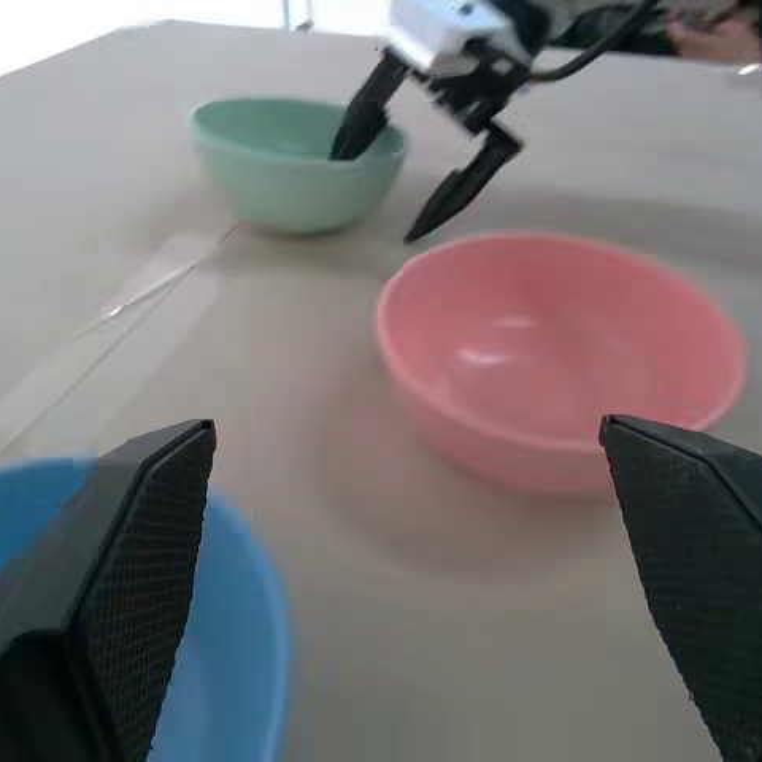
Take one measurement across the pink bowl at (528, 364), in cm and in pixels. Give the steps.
Physical size ≈ 13.5 cm
Edges: (388, 364), (745, 364)
Apparent size = 745 - 388 = 357 px
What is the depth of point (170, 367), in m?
0.314
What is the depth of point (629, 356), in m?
0.290
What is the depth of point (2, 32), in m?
0.748
